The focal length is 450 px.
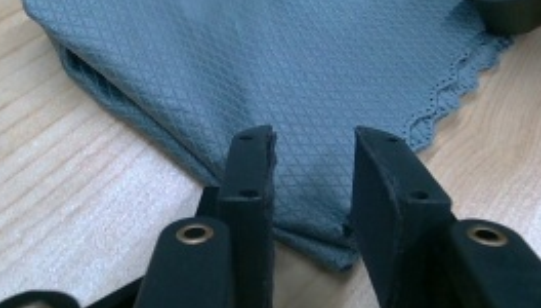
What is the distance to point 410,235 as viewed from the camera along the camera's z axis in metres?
0.07

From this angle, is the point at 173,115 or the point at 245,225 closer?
the point at 245,225

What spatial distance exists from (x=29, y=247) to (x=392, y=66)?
111 millimetres

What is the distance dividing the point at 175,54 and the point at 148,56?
0.43 inches

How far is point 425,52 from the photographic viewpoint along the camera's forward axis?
0.14m

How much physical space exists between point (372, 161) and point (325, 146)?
0.083ft

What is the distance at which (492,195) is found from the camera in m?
0.12

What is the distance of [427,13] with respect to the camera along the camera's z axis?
0.488 feet

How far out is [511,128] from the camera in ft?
0.43

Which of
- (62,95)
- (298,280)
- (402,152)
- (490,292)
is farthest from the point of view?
(62,95)

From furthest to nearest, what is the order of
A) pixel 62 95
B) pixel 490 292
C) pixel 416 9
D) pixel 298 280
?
pixel 416 9
pixel 62 95
pixel 298 280
pixel 490 292

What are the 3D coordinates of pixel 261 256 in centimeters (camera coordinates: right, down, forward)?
(-0.2, 1.6, 7.3)

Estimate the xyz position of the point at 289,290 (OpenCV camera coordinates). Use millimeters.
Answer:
(5, 32, 105)

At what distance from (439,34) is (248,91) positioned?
70mm

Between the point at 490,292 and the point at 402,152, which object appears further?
the point at 402,152

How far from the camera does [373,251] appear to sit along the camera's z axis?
0.08 meters

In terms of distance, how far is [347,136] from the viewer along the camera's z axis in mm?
110

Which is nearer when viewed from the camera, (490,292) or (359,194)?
(490,292)

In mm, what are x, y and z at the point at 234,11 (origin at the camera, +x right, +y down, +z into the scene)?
(-11, -44, 137)

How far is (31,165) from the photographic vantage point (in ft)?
0.38

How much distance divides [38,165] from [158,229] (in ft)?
0.12

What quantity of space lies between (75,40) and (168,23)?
3.1 cm

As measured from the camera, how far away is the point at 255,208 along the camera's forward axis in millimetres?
71
